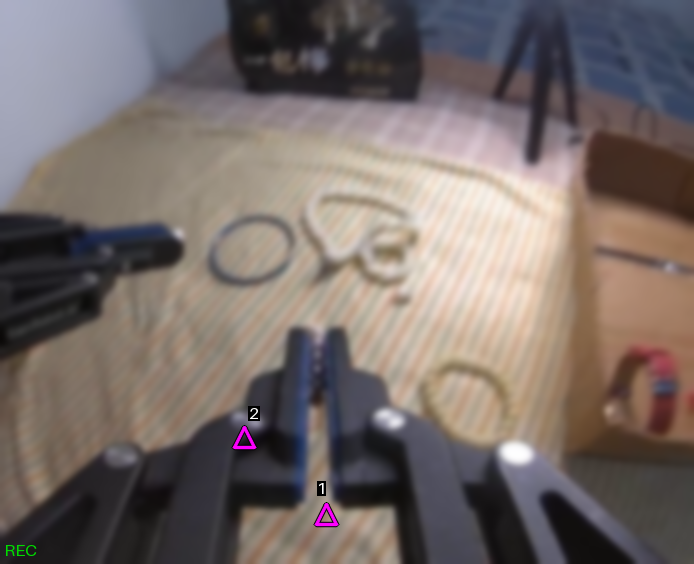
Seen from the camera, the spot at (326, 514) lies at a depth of 0.201 m.
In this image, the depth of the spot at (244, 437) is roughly 0.075 m.
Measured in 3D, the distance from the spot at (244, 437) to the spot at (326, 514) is 0.161 m.
